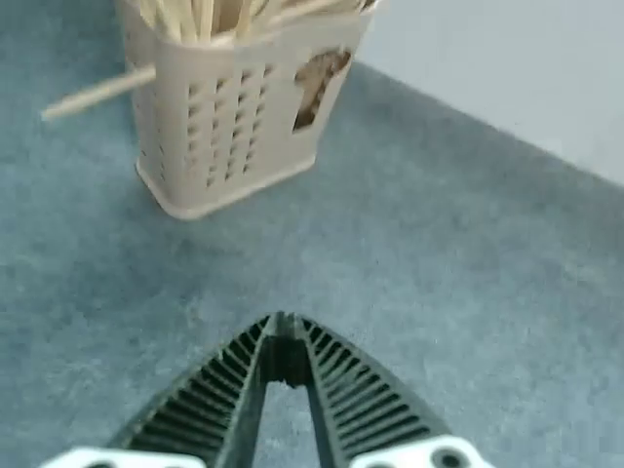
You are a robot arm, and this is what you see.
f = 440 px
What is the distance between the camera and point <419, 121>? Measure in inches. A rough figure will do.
20 inches
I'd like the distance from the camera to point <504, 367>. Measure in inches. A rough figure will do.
14 inches
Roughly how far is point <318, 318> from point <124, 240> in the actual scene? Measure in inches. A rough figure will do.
6 inches
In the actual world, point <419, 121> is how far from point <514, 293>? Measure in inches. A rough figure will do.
9 inches
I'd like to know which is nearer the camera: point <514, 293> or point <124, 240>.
Point <124, 240>
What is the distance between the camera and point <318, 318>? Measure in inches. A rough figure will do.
13 inches
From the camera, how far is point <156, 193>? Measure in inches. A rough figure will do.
14 inches
